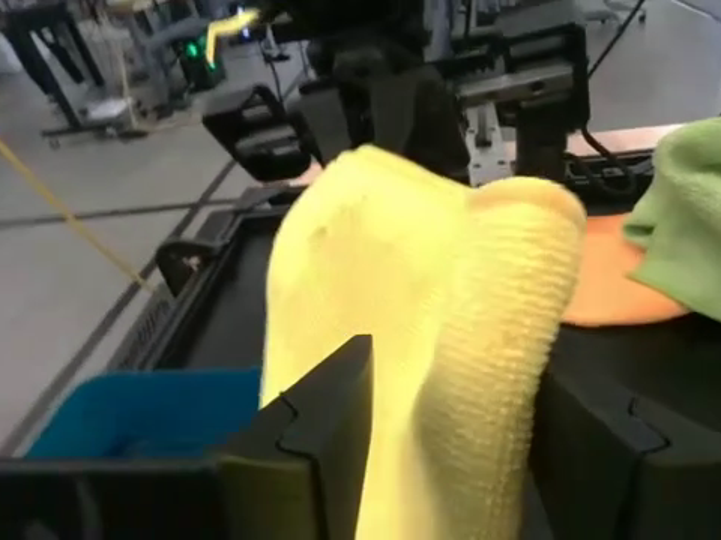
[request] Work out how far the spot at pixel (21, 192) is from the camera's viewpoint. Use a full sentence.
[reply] The picture puts the spot at pixel (21, 192) at a depth of 3.35 metres.
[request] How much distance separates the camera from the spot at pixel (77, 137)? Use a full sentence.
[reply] Along the camera's viewing axis, the spot at pixel (77, 137) is 4.07 metres out.
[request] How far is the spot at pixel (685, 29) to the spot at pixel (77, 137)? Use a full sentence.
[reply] distance from the spot at pixel (685, 29) to the spot at pixel (77, 137) is roughly 4.84 metres
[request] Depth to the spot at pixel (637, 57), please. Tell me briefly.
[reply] The spot at pixel (637, 57) sits 3.22 metres from the camera.
